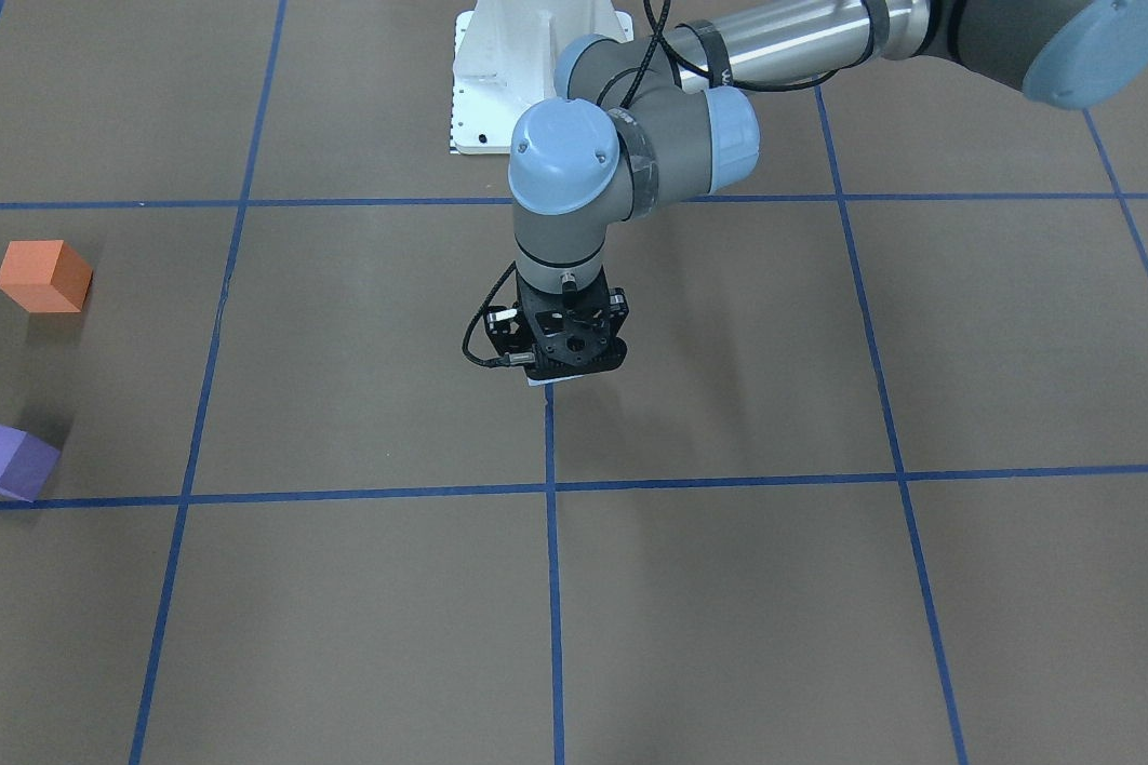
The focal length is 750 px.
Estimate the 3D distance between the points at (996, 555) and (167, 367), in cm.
96.9
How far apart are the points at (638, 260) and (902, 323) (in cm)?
34.4
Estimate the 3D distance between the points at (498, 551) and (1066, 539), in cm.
63.6
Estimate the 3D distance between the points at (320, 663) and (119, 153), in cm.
73.5
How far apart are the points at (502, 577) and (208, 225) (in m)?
0.598
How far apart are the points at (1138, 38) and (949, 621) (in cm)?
57.6
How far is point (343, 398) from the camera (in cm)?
86.9
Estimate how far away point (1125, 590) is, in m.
0.816
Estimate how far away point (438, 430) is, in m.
0.857
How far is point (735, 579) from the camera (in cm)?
80.4
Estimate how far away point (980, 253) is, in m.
1.000
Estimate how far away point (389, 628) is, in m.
0.765
